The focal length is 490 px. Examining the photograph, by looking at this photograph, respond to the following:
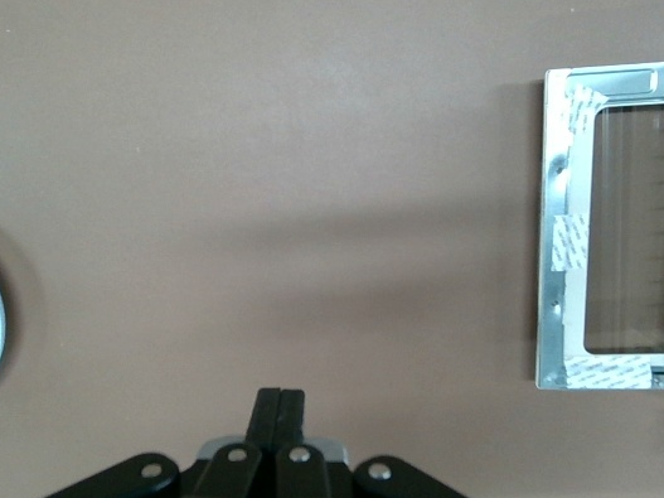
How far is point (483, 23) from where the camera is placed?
0.436m

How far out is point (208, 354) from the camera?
50.2cm

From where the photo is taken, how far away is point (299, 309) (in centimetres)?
49.0

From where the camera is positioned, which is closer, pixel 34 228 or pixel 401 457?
pixel 34 228

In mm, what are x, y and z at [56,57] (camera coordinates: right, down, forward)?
(-263, -183, 448)

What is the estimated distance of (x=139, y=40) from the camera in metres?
0.444

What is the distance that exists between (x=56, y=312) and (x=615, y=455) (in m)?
0.603

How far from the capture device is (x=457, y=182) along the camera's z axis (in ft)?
1.521

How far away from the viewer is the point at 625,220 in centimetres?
46.7

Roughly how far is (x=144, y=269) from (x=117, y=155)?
115 mm

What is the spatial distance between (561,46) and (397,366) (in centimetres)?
34.0

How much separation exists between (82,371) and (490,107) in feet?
1.614

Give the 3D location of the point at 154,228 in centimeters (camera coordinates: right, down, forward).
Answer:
(-17.7, -2.0, 47.8)

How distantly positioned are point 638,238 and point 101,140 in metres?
0.526

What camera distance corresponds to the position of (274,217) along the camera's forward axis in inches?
18.63

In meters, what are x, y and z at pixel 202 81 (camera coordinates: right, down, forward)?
(-0.122, -0.158, 0.450)

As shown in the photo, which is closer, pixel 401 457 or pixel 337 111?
pixel 337 111

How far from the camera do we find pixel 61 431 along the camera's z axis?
1.717 feet

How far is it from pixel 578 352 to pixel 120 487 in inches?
17.85

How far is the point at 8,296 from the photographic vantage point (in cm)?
49.5

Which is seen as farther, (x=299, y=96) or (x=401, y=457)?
(x=401, y=457)
